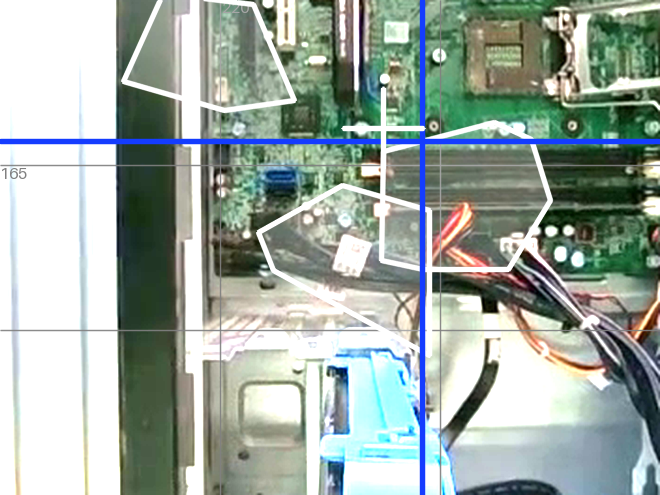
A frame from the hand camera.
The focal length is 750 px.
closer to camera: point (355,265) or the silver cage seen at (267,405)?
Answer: Point (355,265).
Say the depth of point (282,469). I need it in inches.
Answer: Approx. 16.4 inches.
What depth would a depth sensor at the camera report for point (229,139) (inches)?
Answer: Approx. 15.7 inches.
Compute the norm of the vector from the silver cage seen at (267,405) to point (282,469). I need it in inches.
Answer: Approx. 1.4 inches.
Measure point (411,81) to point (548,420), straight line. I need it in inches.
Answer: Approx. 8.0 inches.
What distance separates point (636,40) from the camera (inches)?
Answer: Approx. 15.6 inches.
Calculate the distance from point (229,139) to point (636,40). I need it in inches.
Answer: Approx. 8.9 inches.
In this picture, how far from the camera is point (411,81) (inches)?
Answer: Approx. 15.8 inches.
